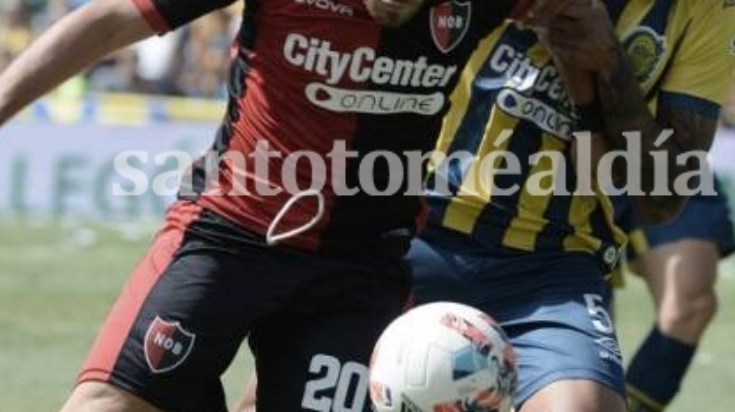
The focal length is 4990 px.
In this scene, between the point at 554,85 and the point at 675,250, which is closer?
the point at 554,85

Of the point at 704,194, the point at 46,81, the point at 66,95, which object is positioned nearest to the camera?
the point at 46,81

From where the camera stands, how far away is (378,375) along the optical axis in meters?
13.2

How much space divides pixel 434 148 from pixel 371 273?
0.95 meters

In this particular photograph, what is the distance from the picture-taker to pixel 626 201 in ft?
51.3

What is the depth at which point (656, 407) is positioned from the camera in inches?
753

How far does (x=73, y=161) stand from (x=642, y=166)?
31.1m

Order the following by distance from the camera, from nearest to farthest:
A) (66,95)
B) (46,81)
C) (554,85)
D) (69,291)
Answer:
(46,81)
(554,85)
(69,291)
(66,95)

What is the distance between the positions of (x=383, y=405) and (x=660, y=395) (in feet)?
19.9

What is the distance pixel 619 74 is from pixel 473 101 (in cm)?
102

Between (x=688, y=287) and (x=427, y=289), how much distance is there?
15.7ft

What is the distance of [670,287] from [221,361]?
21.5 feet

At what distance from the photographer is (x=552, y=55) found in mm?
14586

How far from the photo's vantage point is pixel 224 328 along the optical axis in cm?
1341

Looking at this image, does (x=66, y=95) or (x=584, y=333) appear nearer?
(x=584, y=333)

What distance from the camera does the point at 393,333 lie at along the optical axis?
1330 cm

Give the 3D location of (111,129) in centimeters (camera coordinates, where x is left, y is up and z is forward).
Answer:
(230, 69, 4499)

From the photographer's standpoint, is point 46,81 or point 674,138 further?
point 674,138

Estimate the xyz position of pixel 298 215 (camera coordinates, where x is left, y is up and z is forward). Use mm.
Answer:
(188, -26, 13636)

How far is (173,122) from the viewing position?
45108mm

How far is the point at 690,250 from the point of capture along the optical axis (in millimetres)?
19819

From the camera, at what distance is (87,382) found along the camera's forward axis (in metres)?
13.2

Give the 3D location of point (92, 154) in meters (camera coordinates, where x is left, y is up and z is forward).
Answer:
(2.50, 0.47, 45.37)
